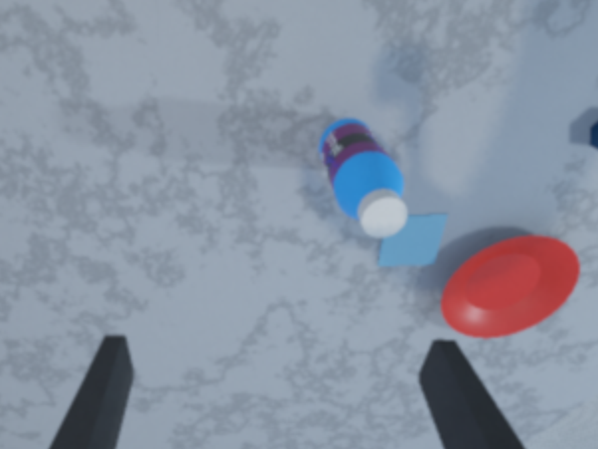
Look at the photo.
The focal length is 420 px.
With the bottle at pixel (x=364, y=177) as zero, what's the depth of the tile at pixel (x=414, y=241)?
0.163 meters
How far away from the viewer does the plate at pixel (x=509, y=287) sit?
0.518 meters
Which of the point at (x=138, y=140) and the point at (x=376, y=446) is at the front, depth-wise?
the point at (x=138, y=140)
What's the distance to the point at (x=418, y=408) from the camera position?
0.628 meters
